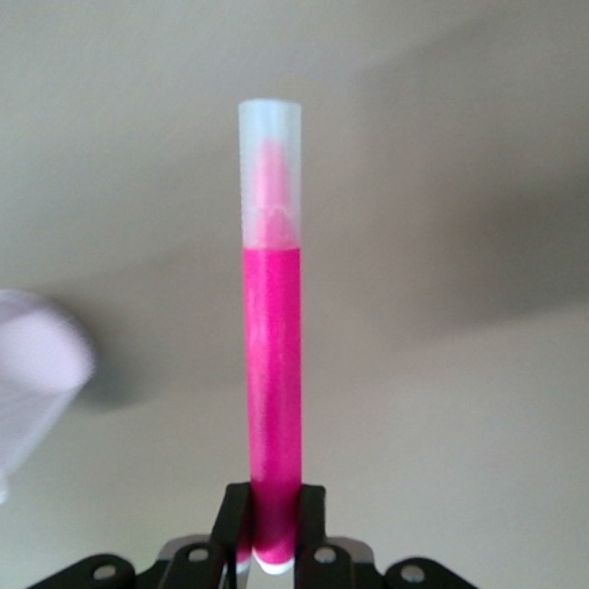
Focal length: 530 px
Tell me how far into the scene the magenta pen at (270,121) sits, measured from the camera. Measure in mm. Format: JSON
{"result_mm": 122}
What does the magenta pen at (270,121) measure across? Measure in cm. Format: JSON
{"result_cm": 1.4}
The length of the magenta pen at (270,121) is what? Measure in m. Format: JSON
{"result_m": 0.128}
